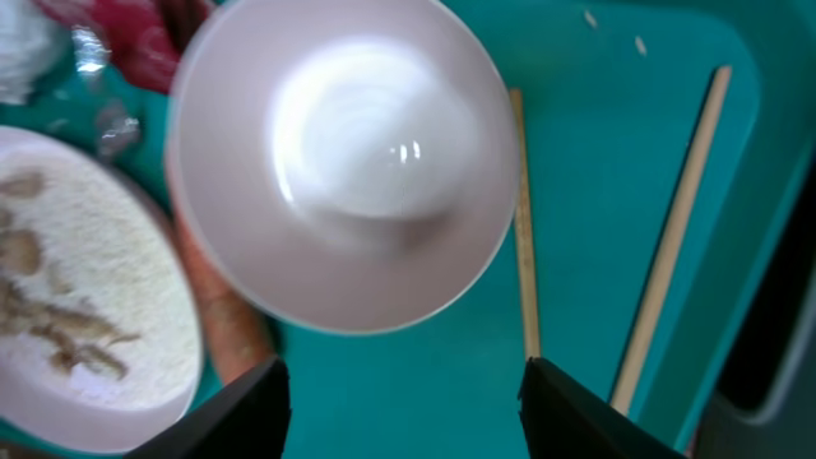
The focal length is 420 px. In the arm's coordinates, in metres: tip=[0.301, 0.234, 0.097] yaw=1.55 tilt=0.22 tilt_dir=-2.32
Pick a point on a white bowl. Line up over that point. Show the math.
White bowl: at (344, 144)
Where the gripper would land: (437, 257)
Offset right in the image ≈ -0.042 m
Offset up in the image ≈ 0.045 m
Image right, in the arm's axes = (cos(yaw), sin(yaw)) = (cos(1.55), sin(1.55)) = (0.021, 1.000)
Image up, in the arm's axes = (-sin(yaw), cos(yaw)) = (-1.000, 0.021)
Move = offset right × image right + offset up × image up = -0.042 × (0.021, 1.000) + 0.045 × (-1.000, 0.021) = (-0.046, -0.041) m
Goal = tip + move = (0.301, 0.234) + (-0.046, -0.041) = (0.255, 0.193) m
Length of the move = √((-0.046)² + (-0.041)²) = 0.062 m
Already lined up (within 0.02 m)? 0.062 ≥ 0.02, so no
